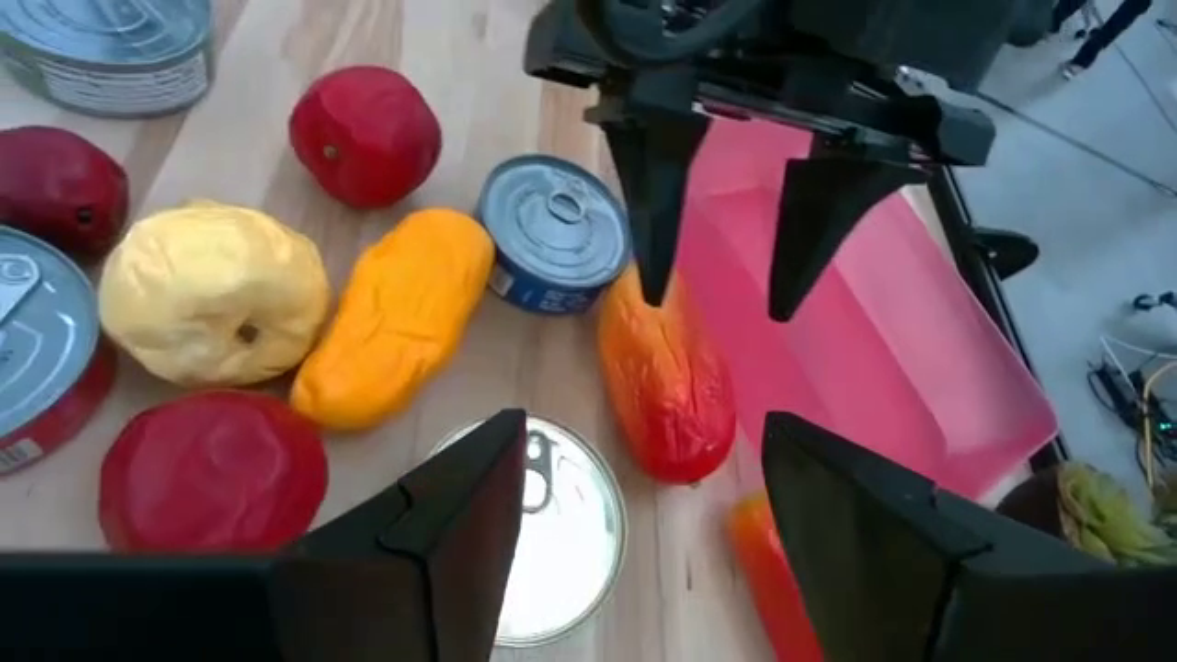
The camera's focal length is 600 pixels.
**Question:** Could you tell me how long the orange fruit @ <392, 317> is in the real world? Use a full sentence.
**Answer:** The overall length of the orange fruit @ <392, 317> works out to 10.8 cm.

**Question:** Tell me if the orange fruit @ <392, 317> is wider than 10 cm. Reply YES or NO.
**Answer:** NO

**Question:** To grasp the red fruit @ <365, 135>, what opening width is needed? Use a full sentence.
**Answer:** The breadth of the red fruit @ <365, 135> is about 6.2 cm.

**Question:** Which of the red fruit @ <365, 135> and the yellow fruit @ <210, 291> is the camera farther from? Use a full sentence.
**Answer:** Checking the red fruit @ <365, 135> against the yellow fruit @ <210, 291>, the farther from the camera turns out to be the red fruit.

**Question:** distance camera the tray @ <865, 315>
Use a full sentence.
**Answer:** The tray @ <865, 315> appears at a camera distance of 44.3 cm.

